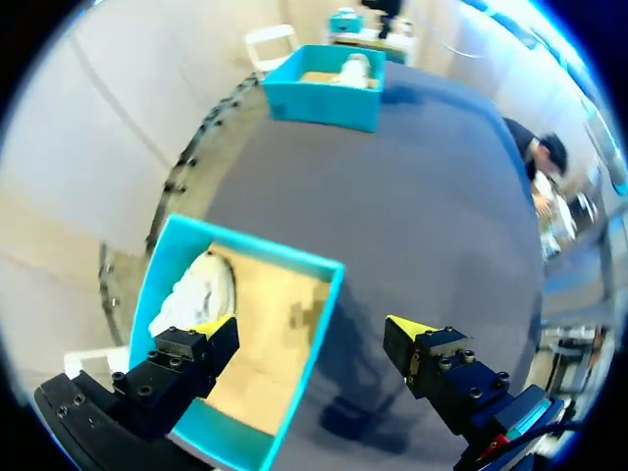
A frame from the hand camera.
Query: Looking at this photo, what's the depth of the point at 193,82? No need to be exact. Write numbers in words.
Result: one hundred twenty-eight centimetres
Query: Find the distance between the point at 240,138 and the point at 139,213. No need to be exact. Write numbers in words.
Result: one hundred seven centimetres
Query: Check whether the distance from the camera to the point at 305,77 is below 30 centimetres. Answer yes or no.
Result: no
